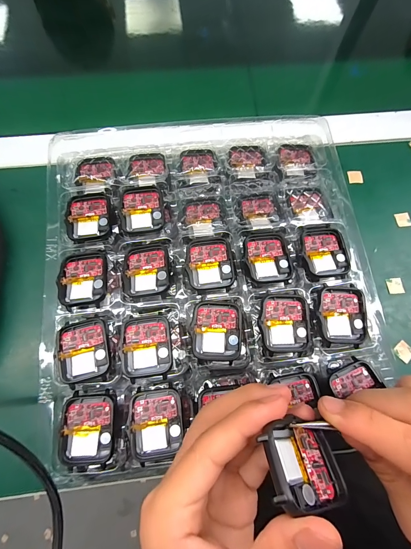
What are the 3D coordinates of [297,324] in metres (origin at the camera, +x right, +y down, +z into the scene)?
(0.071, 0.038, 0.214)

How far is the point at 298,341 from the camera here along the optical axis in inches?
8.26

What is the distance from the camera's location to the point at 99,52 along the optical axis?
0.825 metres

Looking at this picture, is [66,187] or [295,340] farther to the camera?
[66,187]

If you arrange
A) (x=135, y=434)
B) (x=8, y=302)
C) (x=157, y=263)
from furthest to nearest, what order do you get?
(x=8, y=302)
(x=157, y=263)
(x=135, y=434)

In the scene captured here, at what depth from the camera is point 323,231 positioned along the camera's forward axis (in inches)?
9.59

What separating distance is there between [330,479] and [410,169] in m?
0.324

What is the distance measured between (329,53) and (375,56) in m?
0.717

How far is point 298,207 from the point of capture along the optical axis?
9.91 inches

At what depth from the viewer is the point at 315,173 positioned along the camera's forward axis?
10.37 inches

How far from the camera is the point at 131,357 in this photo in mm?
207

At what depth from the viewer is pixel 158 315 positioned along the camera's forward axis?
0.216 metres

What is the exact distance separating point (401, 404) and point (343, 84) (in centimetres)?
82.9

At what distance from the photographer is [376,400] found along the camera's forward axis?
0.146 metres

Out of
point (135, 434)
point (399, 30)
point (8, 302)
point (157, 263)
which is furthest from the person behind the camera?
point (399, 30)

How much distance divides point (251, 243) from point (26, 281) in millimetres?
219

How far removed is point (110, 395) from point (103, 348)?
0.110 ft

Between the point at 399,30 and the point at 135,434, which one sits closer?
the point at 135,434

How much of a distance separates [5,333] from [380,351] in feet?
1.063

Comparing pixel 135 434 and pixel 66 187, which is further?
pixel 66 187

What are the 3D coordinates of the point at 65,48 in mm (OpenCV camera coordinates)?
(-395, -638, 783)

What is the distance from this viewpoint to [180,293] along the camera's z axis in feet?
0.714

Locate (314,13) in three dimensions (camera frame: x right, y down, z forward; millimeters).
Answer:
(253, -604, 641)
